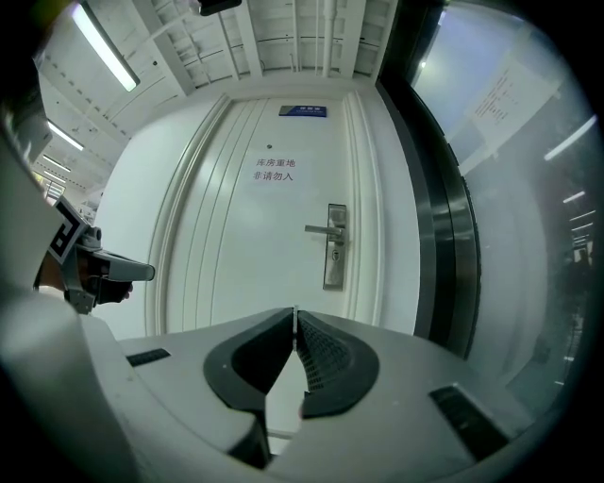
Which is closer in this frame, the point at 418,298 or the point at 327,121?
the point at 418,298

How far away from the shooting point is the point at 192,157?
62.9 centimetres

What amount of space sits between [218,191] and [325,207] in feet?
1.661

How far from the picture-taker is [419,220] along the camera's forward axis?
51.4 cm

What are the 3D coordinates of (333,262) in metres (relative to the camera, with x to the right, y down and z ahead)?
(0.120, 0.087, 0.519)

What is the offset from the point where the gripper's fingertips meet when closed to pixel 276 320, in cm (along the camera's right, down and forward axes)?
(-1.0, 0.0, -2.1)

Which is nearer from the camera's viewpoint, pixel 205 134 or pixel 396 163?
pixel 396 163

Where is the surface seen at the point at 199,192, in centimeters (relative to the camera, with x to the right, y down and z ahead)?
(-51.4, -23.5, 61.1)

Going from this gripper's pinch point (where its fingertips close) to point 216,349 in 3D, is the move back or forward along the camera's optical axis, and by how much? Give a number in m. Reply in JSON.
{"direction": "back", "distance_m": 0.057}

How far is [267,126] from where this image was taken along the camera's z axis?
697mm

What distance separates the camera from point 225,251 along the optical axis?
54.4 cm

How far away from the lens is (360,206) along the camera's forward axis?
53.4 cm

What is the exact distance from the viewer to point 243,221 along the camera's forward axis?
57.1 centimetres

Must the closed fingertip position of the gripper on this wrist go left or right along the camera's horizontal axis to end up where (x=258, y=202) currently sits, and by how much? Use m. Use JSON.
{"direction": "left", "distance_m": 0.179}

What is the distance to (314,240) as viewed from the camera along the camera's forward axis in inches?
21.52

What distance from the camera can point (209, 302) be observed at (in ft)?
1.639

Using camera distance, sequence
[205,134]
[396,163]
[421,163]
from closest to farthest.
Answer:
[421,163] < [396,163] < [205,134]

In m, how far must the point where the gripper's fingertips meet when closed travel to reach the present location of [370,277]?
0.441

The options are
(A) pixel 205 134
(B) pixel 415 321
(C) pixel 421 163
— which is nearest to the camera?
(B) pixel 415 321

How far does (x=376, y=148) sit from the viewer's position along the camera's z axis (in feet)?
1.971

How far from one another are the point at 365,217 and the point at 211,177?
0.752 meters

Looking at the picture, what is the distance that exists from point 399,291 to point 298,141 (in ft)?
2.743

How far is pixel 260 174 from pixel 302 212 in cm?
27.6

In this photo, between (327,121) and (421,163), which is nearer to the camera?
(421,163)

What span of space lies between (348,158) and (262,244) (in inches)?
22.44

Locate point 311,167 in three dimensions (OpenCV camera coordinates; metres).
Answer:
(0.049, -0.335, 0.620)

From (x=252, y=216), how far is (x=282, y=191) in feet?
0.546
